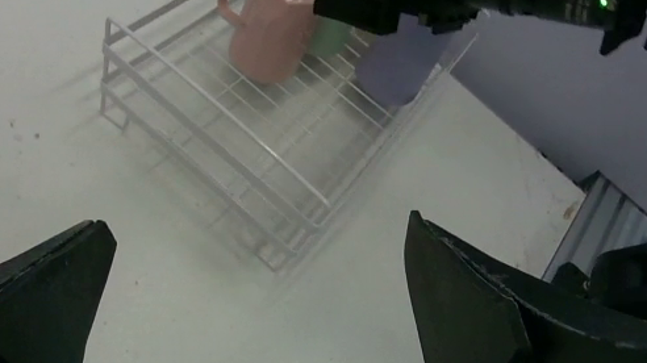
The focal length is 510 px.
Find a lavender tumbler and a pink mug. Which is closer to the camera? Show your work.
Lavender tumbler: at (392, 71), depth ≈ 59.4 cm
Pink mug: at (275, 23), depth ≈ 51.4 cm
Depths: 51.4 < 59.4
Closer to the camera: pink mug
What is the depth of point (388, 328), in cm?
52.8
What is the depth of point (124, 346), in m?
0.44
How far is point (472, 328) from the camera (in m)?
0.10
